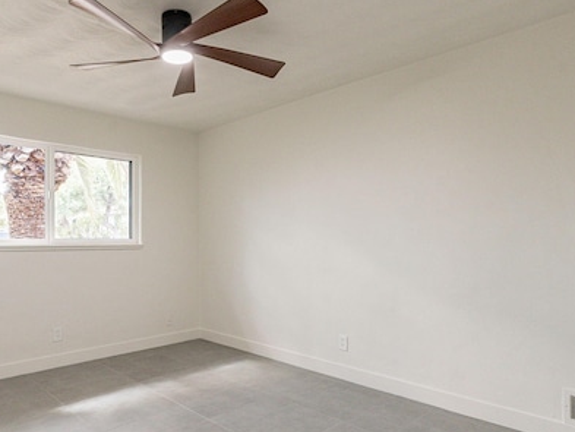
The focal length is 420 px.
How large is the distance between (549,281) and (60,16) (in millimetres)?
3304

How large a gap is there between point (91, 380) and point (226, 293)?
1745mm

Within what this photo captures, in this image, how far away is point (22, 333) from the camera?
3.51 m

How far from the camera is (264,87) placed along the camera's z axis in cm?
373

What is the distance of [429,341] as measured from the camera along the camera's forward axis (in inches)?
127

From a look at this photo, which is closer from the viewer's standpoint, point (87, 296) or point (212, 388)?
point (212, 388)

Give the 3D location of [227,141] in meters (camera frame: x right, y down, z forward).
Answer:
(-0.71, -0.85, 4.83)

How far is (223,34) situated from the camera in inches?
107

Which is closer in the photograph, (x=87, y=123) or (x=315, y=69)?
(x=315, y=69)

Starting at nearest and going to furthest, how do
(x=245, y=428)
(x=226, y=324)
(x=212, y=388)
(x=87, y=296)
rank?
(x=245, y=428), (x=212, y=388), (x=87, y=296), (x=226, y=324)

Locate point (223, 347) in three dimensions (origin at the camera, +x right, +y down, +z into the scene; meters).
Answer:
(-0.73, 1.47, 4.62)

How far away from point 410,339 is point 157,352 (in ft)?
8.51

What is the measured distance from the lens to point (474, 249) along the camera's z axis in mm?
3061

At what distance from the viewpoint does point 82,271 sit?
13.1 ft

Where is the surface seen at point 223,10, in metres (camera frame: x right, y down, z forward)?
(-0.31, -0.94, 1.98)

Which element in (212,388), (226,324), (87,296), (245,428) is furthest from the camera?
(226,324)

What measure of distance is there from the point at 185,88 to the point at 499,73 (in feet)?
6.78

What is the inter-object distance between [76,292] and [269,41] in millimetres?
2924

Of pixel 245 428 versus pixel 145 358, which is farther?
pixel 145 358

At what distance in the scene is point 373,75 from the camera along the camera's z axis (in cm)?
361

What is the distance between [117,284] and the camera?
428cm

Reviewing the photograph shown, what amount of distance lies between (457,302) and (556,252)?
2.21 feet

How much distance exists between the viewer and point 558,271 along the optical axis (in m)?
2.75
